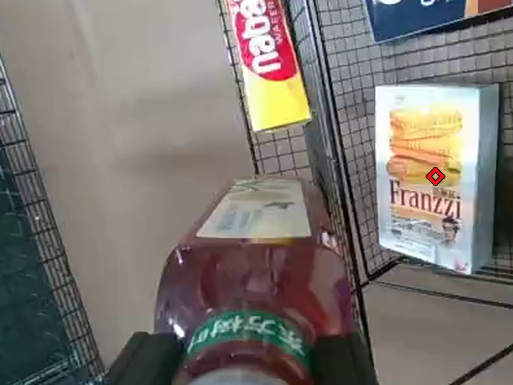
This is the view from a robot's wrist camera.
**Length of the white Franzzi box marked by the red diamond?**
15.7 cm

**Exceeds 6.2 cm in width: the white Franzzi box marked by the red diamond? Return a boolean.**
True

